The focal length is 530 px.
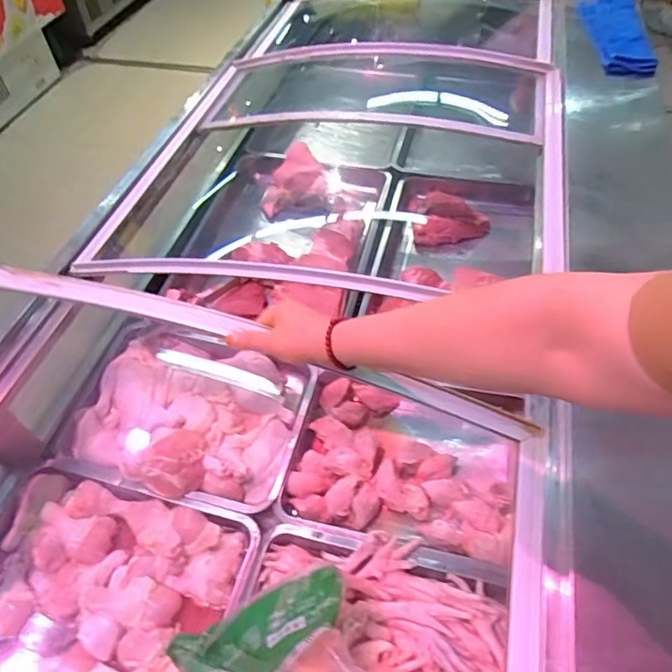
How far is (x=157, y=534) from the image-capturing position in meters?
0.764

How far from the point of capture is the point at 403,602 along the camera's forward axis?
688mm

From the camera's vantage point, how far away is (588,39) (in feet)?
3.778

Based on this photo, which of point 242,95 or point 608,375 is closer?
point 608,375

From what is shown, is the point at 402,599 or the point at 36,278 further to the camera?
the point at 402,599

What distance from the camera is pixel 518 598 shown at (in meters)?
0.516

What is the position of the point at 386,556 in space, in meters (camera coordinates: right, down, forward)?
(0.069, 0.301, 0.718)

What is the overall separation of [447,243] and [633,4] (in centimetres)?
77.6

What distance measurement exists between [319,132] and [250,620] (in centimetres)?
115.2

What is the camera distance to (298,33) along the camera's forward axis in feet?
4.953

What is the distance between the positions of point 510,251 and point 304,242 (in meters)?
0.454

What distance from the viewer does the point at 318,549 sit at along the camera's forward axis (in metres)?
0.754

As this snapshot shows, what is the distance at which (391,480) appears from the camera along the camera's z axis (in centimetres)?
82.6

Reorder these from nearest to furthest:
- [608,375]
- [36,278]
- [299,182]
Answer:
[608,375]
[36,278]
[299,182]

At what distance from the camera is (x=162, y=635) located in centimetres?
69.6

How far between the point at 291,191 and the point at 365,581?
0.849 metres

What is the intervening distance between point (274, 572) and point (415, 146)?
1.102 metres

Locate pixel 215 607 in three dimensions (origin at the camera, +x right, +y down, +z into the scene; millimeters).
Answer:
(-166, 374, 724)

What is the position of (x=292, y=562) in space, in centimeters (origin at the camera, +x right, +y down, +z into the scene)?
(-6.1, 31.8, 73.6)

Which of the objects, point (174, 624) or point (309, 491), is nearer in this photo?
point (174, 624)

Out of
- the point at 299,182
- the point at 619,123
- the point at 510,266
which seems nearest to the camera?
the point at 510,266

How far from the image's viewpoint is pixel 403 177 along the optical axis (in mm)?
1240

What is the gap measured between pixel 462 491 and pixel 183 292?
24.68 inches
